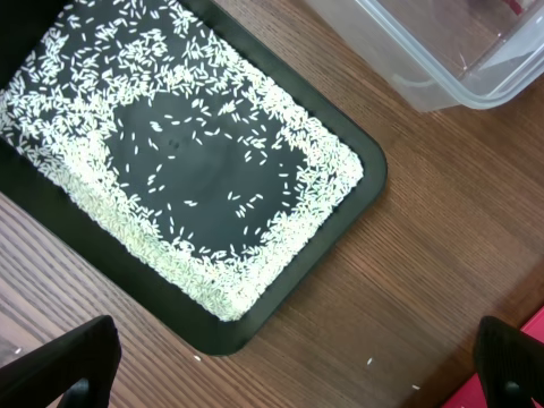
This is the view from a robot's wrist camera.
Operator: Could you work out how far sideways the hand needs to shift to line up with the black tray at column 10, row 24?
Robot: Around 20.2cm to the left.
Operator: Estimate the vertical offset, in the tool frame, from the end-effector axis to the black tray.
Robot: Moving 7.3cm up aligns it.
